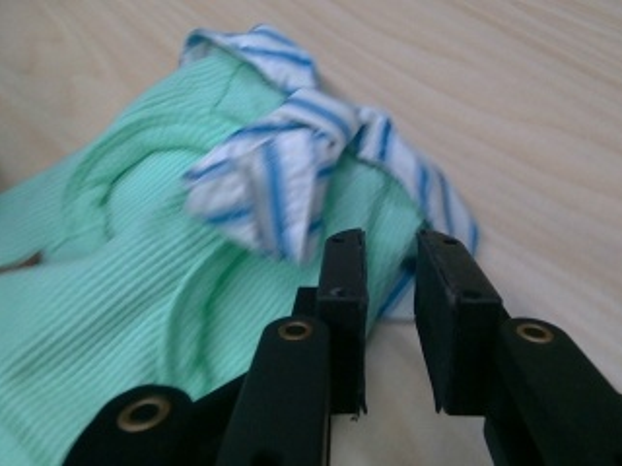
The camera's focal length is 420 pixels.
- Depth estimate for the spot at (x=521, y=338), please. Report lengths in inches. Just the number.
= 2.5
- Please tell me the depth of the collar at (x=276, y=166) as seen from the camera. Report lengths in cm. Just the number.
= 11.3
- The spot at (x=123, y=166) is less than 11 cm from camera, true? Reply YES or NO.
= NO.
